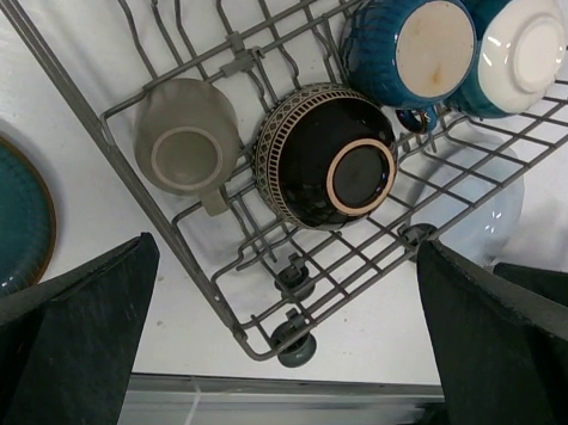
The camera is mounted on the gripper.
With the camera turning leftward, would whatever is at the centre of the current view leave the shot earlier or later than the beige cup?

earlier

Is it true that the beige cup is anywhere but the left half of the image?

no

